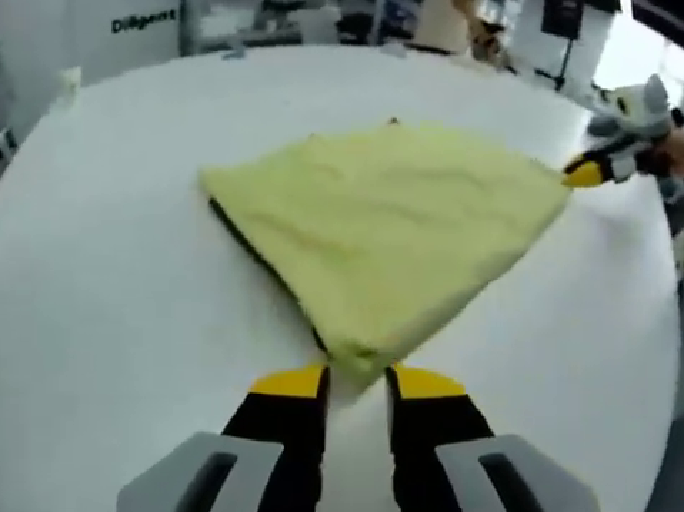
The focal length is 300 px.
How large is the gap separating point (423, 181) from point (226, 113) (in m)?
0.280

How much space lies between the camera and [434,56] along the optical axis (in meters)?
1.148

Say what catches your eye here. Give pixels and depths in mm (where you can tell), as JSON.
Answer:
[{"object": "white table", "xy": [80, 291]}, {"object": "yellow garment", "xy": [381, 226], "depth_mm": 217}]

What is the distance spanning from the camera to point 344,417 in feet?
0.425

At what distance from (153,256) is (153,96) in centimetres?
42.6

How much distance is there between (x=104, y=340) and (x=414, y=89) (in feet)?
2.162

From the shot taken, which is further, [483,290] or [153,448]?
[483,290]

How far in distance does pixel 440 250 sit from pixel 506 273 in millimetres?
56

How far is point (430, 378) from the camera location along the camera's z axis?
3.79 inches

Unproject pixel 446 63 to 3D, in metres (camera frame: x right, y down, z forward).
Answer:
(0.420, -0.782, 1.012)

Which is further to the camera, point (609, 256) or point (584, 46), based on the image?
point (584, 46)

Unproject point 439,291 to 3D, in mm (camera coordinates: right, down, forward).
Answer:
(59, 22, 180)

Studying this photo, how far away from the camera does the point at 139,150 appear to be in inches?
10.93

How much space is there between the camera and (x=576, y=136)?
0.599m

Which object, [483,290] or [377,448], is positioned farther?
[483,290]

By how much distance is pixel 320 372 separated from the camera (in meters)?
0.103

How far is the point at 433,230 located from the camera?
0.732ft

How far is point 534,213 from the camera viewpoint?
0.867 feet
